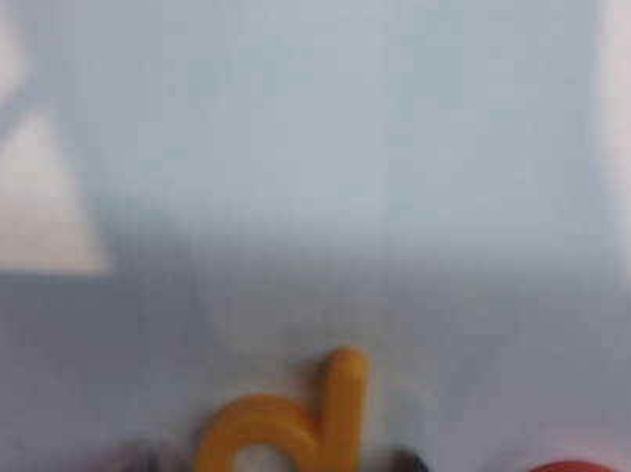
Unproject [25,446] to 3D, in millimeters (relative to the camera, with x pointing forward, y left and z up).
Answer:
(108, 42, -30)

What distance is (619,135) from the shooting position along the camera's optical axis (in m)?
0.09

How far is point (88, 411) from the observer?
0.10m

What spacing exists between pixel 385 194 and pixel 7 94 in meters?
0.05

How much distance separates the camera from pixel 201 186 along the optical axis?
0.09 m

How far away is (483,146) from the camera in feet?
0.29

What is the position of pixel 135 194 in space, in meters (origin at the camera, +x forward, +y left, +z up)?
(0.094, 0.024, 0.005)

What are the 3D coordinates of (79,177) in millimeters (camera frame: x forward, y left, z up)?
(95, 31, 8)

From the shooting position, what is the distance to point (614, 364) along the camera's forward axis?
0.10 metres

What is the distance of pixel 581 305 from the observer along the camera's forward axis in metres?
0.09

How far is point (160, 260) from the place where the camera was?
9.7cm

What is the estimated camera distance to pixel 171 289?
98mm

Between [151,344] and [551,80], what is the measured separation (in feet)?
0.21

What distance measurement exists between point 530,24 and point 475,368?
0.150ft

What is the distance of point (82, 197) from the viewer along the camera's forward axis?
0.10 m

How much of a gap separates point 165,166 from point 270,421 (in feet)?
0.12

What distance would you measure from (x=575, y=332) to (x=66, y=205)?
0.07 metres
